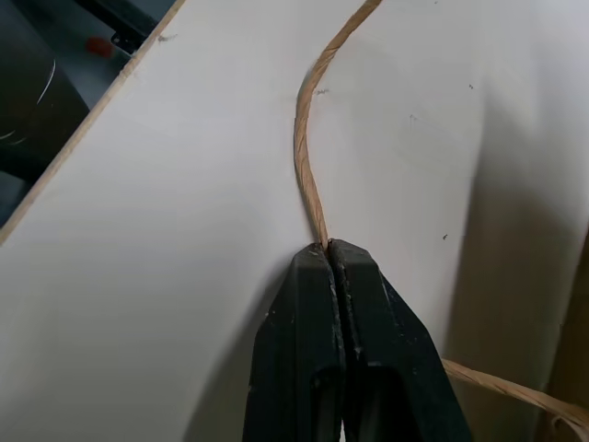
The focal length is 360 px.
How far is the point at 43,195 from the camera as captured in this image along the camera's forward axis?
3.12 inches

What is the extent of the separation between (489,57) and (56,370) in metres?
0.203

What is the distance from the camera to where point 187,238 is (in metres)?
0.093

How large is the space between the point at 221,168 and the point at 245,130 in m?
0.014

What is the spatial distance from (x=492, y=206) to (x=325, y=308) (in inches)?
4.47

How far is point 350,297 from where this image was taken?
0.227 feet

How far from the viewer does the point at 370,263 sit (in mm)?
79

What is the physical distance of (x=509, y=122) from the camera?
0.550 ft

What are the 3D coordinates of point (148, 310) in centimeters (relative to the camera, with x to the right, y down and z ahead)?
(-3.3, 2.1, 8.5)

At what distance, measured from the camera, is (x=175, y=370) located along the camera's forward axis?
84mm

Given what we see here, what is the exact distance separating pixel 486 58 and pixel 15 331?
0.202 meters

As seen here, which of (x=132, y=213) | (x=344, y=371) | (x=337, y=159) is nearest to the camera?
(x=344, y=371)

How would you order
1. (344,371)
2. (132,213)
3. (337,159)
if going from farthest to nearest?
(337,159) → (132,213) → (344,371)

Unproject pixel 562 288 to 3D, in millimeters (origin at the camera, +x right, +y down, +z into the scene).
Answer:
(112, 28, 148)

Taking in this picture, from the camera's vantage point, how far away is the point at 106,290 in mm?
83

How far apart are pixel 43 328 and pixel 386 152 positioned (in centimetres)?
11.0

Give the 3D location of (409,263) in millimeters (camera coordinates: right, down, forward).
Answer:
(40, 14, 121)

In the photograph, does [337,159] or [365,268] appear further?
[337,159]

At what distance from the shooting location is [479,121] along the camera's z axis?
157 mm

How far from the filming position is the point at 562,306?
14.3cm

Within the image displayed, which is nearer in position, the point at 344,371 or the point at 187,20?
the point at 344,371

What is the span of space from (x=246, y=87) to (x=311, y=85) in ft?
0.074

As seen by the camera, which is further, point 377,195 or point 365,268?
point 377,195
